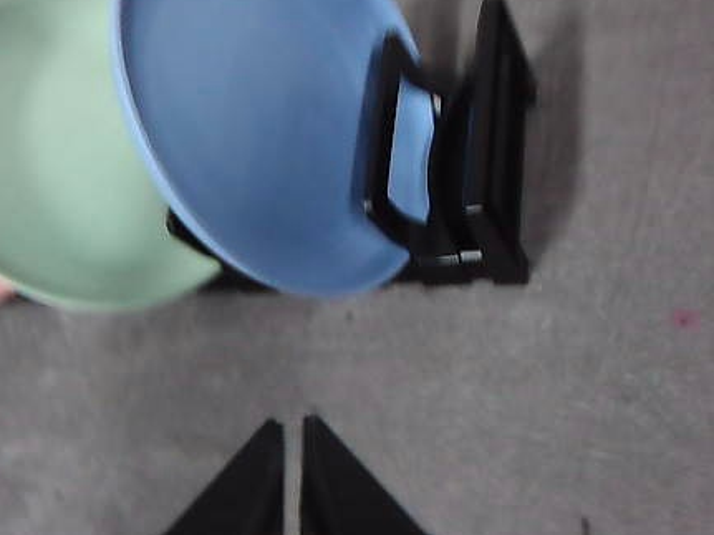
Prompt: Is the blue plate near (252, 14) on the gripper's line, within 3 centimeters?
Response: Nope.

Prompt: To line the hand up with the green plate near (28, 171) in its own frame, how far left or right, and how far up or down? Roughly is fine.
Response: To line the gripper up with the green plate near (28, 171) in its own frame, it should move 15 centimeters to the left and 3 centimeters down.

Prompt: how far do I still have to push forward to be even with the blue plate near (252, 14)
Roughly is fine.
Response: Projected onto the approach axis, the distance from the fingertips to the blue plate near (252, 14) comes to 27 centimeters.

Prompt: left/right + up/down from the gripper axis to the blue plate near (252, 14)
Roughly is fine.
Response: To center the blue plate near (252, 14) on the tool axis, the gripper moves 2 centimeters to the left and 5 centimeters up.

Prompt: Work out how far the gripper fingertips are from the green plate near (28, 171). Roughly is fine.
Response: From the fingertips, the distance to the green plate near (28, 171) comes to 34 centimeters.

